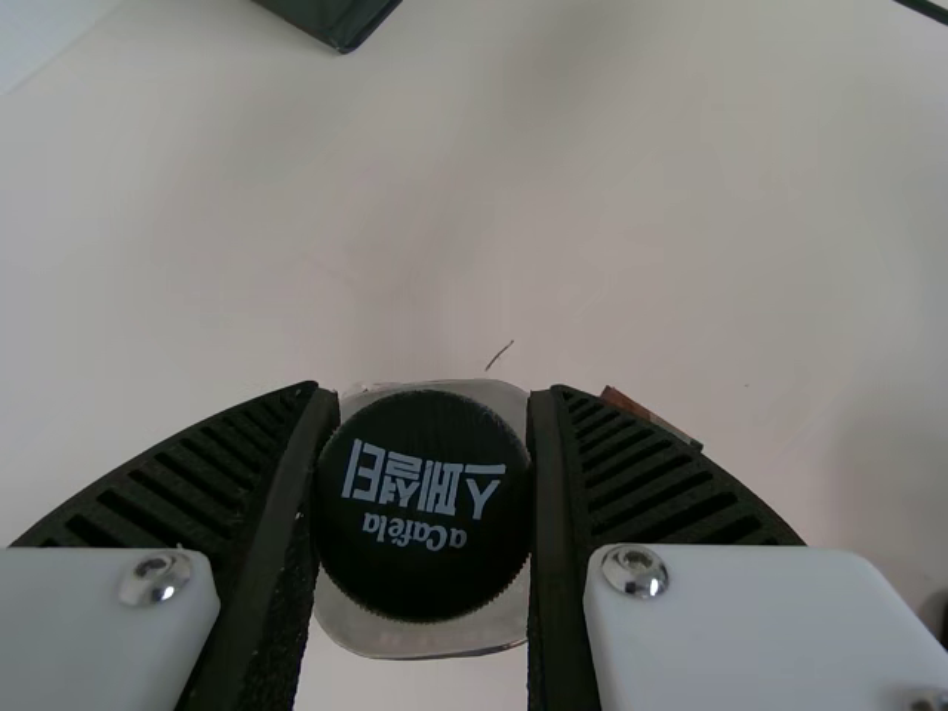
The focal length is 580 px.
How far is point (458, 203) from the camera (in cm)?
33.5
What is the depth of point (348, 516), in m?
0.10
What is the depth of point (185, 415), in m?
0.28
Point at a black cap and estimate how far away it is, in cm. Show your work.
Pixel: (422, 485)
Opposite edges: (422, 390), (422, 619)
Span in pixels = 619 - 390 = 229 px
Actual span ≈ 3.9 cm
Distance = focal length * actual span / span in pixels = 580 * 3.9 / 229 = 9.9 cm
